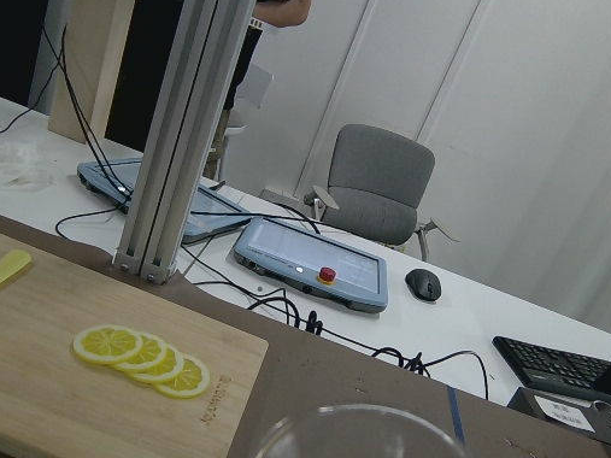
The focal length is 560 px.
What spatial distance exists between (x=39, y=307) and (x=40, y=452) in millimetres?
169

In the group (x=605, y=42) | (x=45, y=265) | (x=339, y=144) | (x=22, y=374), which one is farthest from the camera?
(x=605, y=42)

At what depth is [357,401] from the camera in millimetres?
593

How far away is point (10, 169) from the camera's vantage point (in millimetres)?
976

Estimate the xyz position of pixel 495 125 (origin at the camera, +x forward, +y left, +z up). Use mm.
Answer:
(2439, -831, 449)

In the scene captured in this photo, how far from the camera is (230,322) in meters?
0.637

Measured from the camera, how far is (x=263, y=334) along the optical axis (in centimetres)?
64.1

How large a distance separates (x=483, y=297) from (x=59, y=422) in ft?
3.512

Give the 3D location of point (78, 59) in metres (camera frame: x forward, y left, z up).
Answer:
(1.212, 0.488, 0.364)

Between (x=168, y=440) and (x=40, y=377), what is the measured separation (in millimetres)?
115

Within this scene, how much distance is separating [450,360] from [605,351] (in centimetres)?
52.9

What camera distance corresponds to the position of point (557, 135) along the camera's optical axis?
242.8 cm

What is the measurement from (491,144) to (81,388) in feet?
7.579

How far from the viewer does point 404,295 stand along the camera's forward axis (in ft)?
3.741

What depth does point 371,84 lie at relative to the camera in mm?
2426

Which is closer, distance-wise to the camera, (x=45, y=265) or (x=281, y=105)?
(x=45, y=265)

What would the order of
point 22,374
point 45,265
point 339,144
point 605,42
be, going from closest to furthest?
point 22,374
point 45,265
point 339,144
point 605,42

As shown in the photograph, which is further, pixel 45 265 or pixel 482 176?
pixel 482 176

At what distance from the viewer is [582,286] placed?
95.13 inches

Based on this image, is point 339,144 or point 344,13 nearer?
point 339,144

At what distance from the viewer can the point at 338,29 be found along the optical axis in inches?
92.96

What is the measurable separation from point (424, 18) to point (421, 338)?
1.709 m

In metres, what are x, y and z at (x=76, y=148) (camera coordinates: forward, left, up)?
(1.226, 0.500, 0.175)
